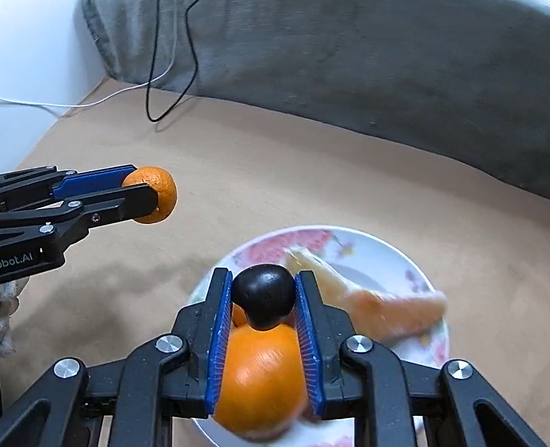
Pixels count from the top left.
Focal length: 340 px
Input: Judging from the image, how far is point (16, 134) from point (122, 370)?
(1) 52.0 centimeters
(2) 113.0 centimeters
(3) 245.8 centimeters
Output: 1
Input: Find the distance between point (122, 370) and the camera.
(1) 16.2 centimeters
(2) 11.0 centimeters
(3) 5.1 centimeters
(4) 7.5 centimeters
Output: 4
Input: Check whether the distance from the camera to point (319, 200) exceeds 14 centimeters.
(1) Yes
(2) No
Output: 1
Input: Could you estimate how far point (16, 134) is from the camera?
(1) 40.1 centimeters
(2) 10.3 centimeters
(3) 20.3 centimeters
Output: 1
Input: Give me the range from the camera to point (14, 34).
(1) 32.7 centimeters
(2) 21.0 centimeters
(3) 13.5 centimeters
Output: 1
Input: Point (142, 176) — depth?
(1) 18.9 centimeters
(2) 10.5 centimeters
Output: 1
